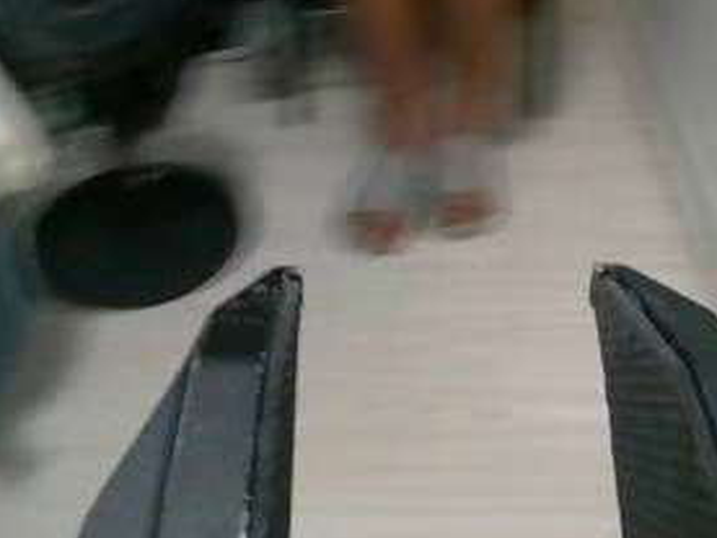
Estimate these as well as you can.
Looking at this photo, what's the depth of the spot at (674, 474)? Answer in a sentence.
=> Relative to the camera, the spot at (674, 474) sits at a depth of 87 millimeters.
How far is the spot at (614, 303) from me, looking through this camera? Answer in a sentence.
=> Relative to the camera, the spot at (614, 303) sits at a depth of 104 millimeters.
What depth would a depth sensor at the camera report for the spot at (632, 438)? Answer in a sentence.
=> The spot at (632, 438) has a depth from the camera of 100 millimeters.
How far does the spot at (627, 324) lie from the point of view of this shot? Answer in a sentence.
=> Measured from the camera, the spot at (627, 324) is 100 millimeters away.
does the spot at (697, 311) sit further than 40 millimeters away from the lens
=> Yes
